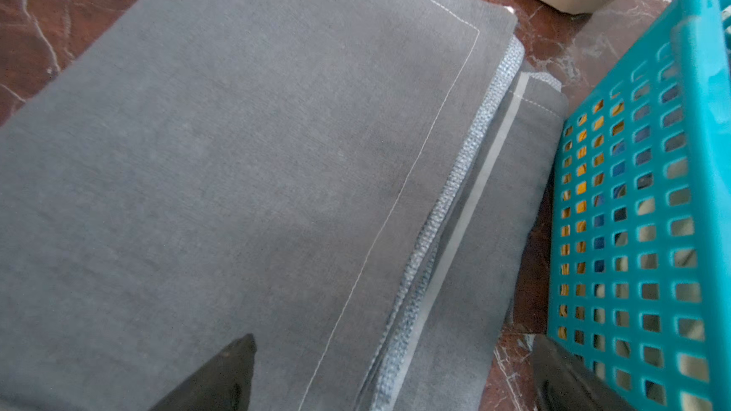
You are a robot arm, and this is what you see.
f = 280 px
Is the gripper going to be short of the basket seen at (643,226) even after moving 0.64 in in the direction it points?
yep
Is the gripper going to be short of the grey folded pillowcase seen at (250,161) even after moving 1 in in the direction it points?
yep
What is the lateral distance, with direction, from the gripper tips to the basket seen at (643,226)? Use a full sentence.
Compared with the fingertips, the basket seen at (643,226) sits off to the side by 4.0 in to the right.
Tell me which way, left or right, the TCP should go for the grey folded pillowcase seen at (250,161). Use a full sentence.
In this image, the grey folded pillowcase seen at (250,161) sits on the gripper's left.
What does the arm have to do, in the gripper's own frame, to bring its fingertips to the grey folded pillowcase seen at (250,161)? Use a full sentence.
In the end effector's own frame, reaching the grey folded pillowcase seen at (250,161) takes a move of 2.6 in to the left, 1.6 in up and 2.4 in forward.
